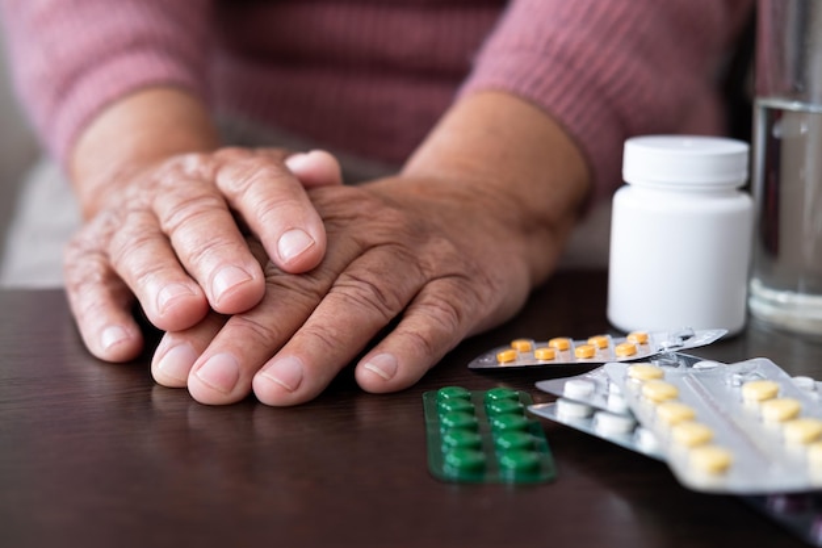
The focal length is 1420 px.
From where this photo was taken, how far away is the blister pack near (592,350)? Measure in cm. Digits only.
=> 45.9
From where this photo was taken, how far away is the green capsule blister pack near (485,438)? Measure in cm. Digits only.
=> 40.5
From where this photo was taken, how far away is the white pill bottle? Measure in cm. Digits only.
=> 48.4
